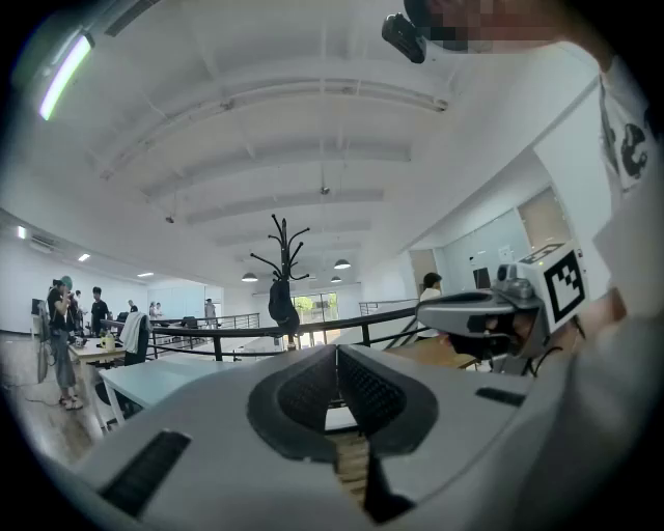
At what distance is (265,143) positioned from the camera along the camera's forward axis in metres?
2.107

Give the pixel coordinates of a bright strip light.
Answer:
(62, 74)

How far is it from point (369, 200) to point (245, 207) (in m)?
3.220

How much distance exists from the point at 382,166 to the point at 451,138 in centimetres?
147.7

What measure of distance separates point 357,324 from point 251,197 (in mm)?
3633

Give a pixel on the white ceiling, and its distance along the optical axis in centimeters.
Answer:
[311, 155], 250.0 centimeters

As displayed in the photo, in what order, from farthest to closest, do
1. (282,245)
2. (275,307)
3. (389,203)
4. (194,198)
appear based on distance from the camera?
1. (389,203)
2. (194,198)
3. (282,245)
4. (275,307)

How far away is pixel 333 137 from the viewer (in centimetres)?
219.7

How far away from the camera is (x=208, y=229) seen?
3.943 meters

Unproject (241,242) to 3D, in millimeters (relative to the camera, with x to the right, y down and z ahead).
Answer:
(-2957, -761, 4563)

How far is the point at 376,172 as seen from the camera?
10.050 ft

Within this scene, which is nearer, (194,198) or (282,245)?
(282,245)

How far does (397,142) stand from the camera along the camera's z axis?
7.578 feet

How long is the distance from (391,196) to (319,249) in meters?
3.387

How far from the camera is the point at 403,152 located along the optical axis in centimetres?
256.7

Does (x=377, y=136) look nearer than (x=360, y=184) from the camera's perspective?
Yes

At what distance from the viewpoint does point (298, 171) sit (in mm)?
2848

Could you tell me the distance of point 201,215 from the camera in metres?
3.312

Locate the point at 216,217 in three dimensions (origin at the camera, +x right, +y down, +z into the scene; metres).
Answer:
(-3.044, -1.266, 3.417)
